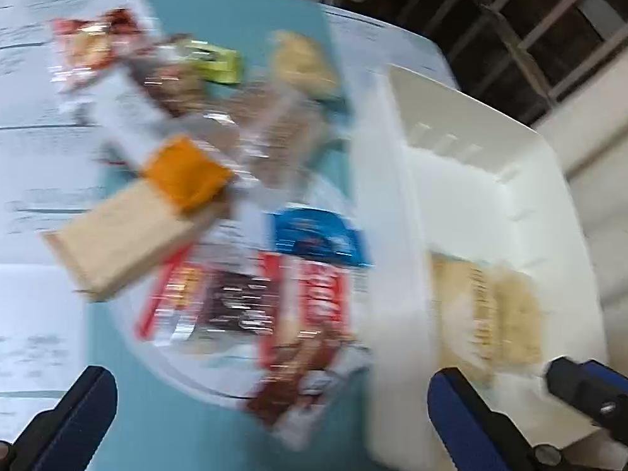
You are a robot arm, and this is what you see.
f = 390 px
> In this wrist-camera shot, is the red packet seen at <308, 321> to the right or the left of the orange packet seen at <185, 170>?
right
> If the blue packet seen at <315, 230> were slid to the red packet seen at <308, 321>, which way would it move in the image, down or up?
down
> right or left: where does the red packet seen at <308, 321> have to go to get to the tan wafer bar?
left
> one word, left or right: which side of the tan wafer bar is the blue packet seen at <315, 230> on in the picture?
right
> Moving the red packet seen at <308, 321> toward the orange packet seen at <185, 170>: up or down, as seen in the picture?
up
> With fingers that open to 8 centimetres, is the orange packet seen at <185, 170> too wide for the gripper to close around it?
no
